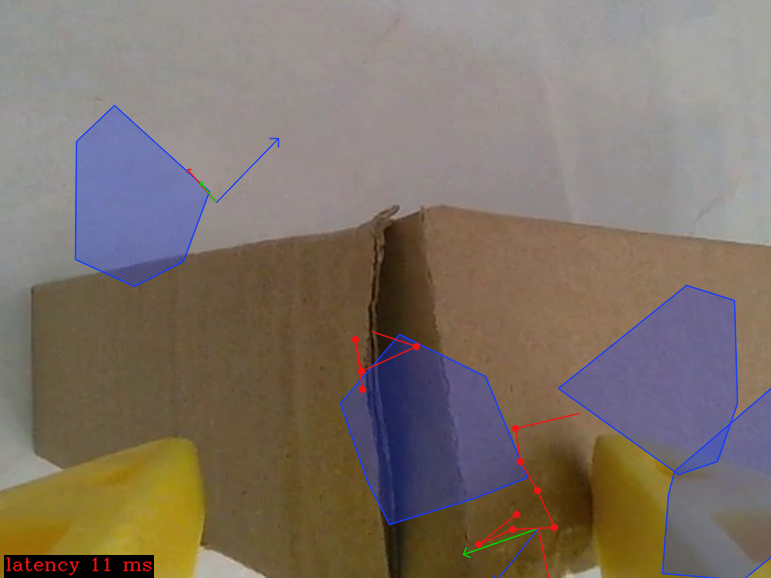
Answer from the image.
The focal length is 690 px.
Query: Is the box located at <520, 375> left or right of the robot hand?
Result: right
